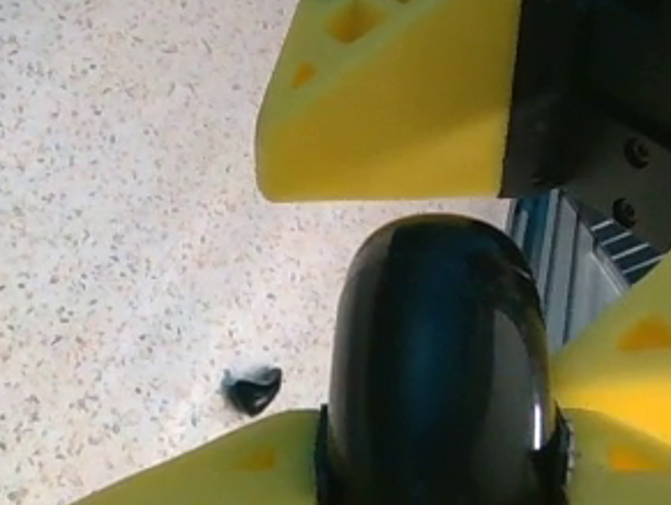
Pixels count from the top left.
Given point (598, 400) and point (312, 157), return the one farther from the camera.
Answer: The farther one is point (312, 157).
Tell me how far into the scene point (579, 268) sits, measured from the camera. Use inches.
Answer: Estimated at 28.8 inches.
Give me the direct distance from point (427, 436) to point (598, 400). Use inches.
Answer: My estimate is 1.3 inches.
